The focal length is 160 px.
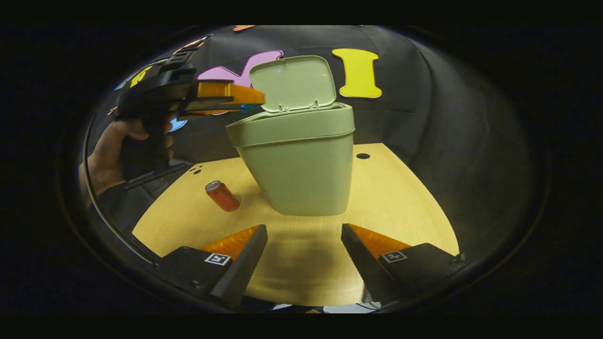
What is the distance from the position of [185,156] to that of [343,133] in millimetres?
1022

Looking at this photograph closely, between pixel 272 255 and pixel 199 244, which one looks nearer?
pixel 272 255

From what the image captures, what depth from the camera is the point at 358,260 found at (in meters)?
0.099

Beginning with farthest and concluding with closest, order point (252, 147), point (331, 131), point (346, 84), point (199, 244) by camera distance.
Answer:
point (346, 84), point (199, 244), point (252, 147), point (331, 131)

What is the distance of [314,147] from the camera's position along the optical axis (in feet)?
0.734

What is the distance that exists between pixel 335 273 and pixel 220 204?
0.380 metres

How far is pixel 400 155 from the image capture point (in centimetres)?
73.6

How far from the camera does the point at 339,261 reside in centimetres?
24.6

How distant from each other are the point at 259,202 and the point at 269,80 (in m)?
0.411

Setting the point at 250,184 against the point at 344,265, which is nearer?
the point at 344,265

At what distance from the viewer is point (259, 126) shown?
0.205 metres

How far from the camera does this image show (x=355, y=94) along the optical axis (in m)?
0.487

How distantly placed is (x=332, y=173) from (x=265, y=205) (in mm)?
268

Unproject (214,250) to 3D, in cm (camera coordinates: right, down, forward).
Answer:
(-6.7, 6.7, 8.4)

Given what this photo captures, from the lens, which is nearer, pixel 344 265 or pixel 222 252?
pixel 222 252

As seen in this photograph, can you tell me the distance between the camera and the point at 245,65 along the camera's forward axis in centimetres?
37.6

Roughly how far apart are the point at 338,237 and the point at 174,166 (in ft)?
3.302

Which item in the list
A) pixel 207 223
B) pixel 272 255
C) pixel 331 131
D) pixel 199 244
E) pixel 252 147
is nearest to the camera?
pixel 331 131

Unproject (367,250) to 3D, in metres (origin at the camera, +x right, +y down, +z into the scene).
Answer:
(0.049, 0.065, 0.090)

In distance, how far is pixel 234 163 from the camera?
29.93 inches

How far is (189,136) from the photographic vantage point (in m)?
0.632

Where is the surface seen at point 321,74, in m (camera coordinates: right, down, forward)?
(0.048, -0.283, 0.295)

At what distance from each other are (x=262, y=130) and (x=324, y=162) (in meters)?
0.115
